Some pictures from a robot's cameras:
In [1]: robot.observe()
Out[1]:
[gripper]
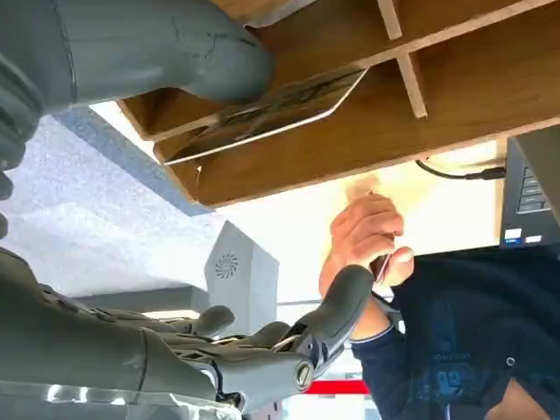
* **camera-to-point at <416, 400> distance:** 24.8 inches
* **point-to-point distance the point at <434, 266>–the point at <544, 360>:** 8.7 inches
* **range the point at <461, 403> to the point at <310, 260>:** 13.1 inches
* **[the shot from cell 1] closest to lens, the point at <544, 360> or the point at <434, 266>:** The point at <544, 360>
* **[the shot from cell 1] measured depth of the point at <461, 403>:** 24.1 inches
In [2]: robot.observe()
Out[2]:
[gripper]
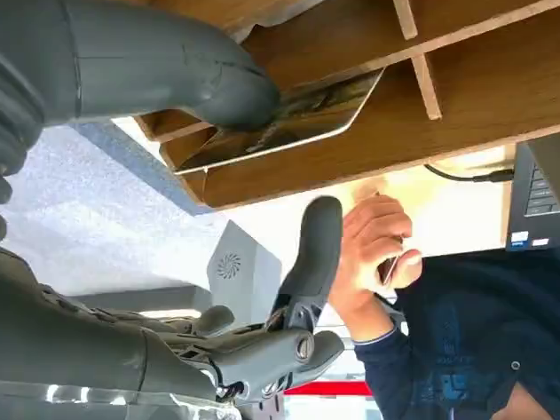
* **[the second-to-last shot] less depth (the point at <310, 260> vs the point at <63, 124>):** The point at <310, 260>
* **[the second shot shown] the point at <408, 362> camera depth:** 25.9 inches
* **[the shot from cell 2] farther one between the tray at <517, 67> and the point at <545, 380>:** The point at <545, 380>
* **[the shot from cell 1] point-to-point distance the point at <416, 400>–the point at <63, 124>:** 62.6 inches
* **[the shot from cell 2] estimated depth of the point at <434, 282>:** 28.5 inches
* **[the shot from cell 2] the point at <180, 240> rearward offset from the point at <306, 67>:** 94.7 inches
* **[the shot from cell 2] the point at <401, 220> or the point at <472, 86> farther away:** The point at <401, 220>
